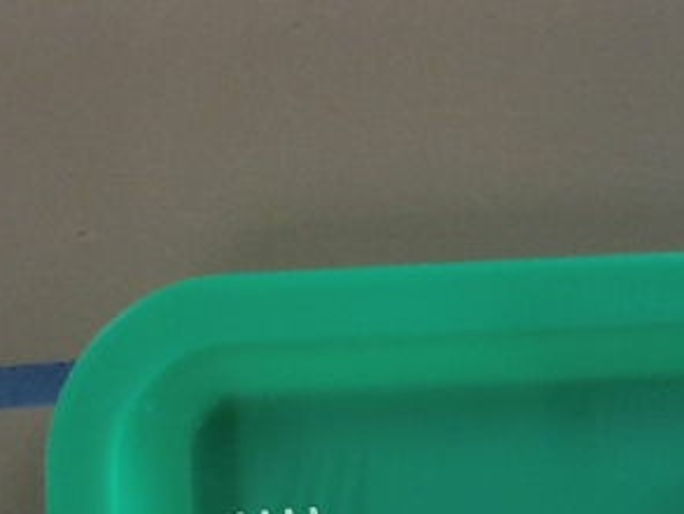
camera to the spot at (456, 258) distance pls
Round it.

about 23 centimetres

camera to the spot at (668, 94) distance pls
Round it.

about 24 centimetres

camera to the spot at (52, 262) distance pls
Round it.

about 24 centimetres

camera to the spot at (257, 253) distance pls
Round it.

about 24 centimetres

